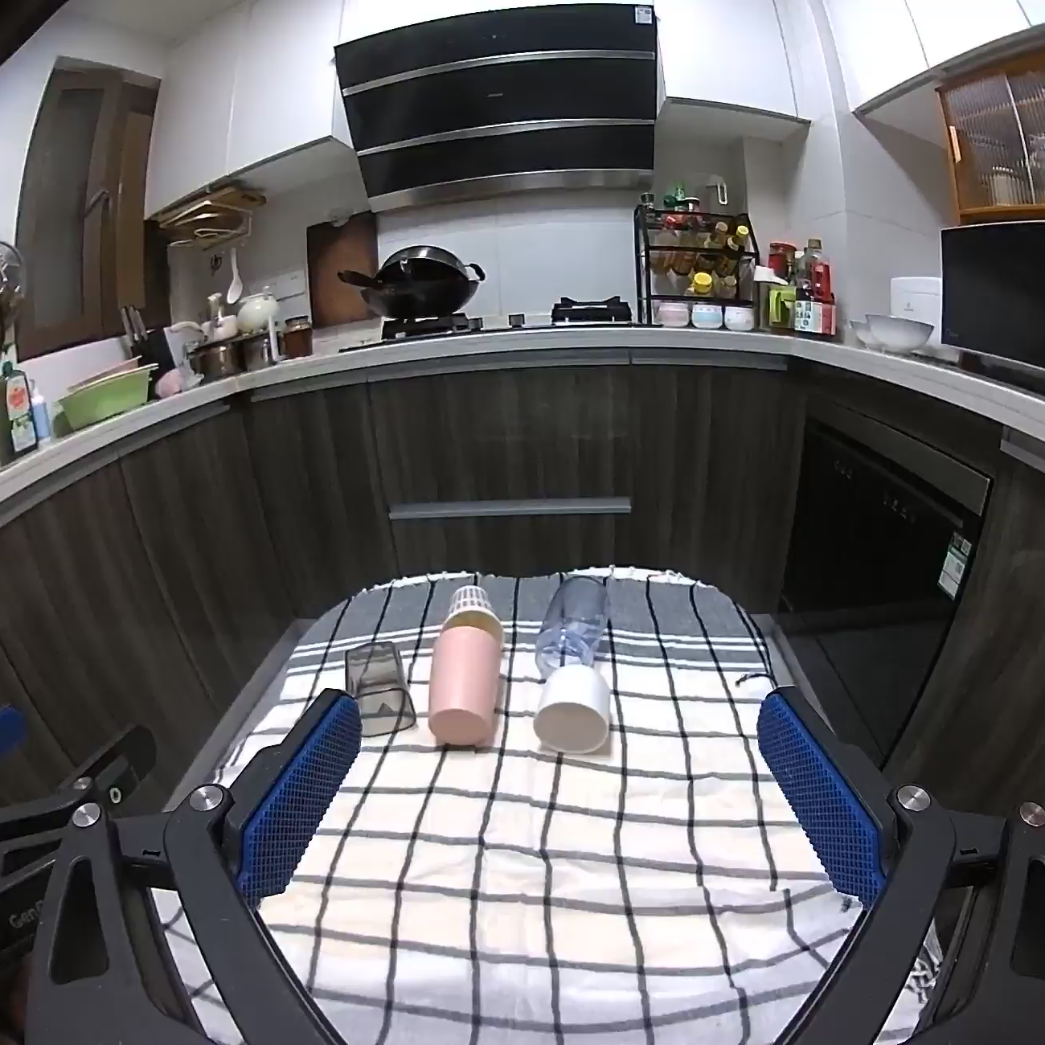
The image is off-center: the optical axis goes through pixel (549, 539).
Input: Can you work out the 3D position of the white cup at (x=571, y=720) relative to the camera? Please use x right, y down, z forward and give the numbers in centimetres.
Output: (1.1, 14.7, 42.0)
